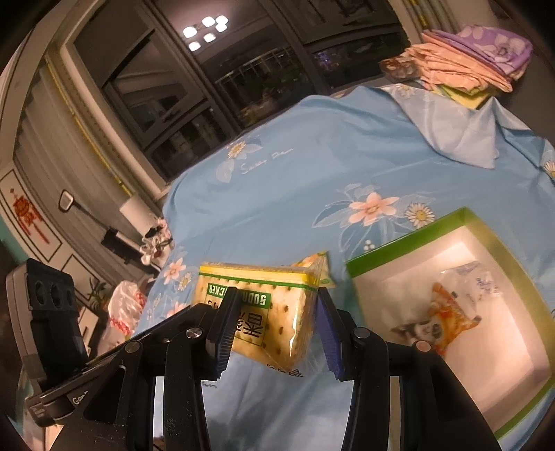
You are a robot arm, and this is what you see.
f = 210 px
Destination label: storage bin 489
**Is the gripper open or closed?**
The gripper is partly open, with its fingers apart.

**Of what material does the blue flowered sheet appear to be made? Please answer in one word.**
Fabric

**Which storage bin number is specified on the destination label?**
The destination label specifies storage bin 489.

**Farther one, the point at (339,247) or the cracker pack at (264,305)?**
The point at (339,247).

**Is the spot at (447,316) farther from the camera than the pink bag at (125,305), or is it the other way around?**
The pink bag.

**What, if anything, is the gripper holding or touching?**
A shiny yellow packet

